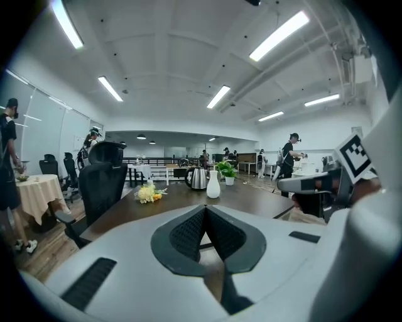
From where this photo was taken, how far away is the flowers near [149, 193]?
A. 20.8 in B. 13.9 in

A. 20.8 in

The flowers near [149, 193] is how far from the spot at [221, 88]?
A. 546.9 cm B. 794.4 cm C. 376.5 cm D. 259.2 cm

D. 259.2 cm

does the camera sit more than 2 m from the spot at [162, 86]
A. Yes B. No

A. Yes

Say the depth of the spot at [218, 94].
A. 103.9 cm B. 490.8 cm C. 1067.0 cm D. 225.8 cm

D. 225.8 cm

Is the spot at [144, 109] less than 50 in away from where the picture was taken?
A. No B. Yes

A. No

